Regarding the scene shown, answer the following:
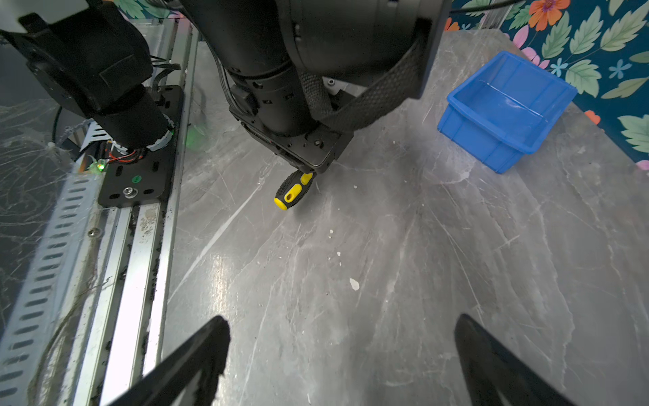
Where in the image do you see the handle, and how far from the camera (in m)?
(293, 191), 0.252 m

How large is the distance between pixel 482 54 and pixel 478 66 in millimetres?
58

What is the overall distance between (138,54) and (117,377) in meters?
0.285

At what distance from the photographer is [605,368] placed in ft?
0.759

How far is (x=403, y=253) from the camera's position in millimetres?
275

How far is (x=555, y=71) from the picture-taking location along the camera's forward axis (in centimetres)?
49.9

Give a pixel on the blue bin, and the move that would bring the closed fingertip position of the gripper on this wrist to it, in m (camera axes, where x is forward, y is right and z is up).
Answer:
(505, 102), offset (0.326, 0.314, 0.212)

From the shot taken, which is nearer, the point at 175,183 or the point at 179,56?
the point at 175,183

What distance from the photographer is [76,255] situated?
0.243 m

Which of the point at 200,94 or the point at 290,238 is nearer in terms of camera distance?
the point at 290,238

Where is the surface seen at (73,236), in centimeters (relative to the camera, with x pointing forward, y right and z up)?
(25.2, -29.1, -4.3)

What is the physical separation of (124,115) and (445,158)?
42.0 centimetres

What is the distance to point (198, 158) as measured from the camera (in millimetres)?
319

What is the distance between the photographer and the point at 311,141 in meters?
0.188

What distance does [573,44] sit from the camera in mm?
465

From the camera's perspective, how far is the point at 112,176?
0.278 metres

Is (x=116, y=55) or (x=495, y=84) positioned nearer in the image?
(x=116, y=55)

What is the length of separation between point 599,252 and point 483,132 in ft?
0.679

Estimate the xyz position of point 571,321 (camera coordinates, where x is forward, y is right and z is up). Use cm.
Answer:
(25.1, 26.0, -13.1)
